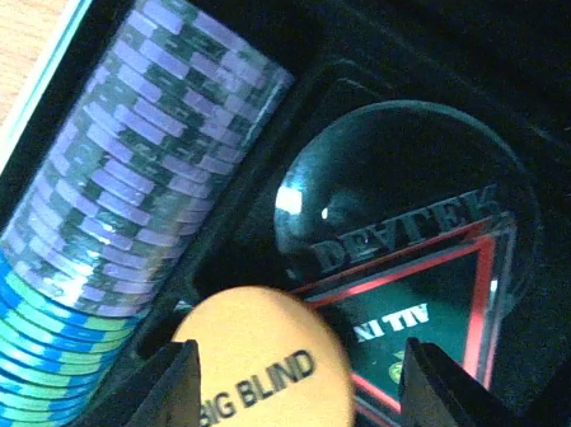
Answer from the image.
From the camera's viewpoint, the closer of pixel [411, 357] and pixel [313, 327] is pixel [411, 357].
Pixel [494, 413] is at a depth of 0.06m.
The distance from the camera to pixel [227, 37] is 0.10m.
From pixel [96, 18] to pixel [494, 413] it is 0.11m.
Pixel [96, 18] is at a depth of 0.11m.
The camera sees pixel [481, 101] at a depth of 0.10m.
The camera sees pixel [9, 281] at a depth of 0.11m.
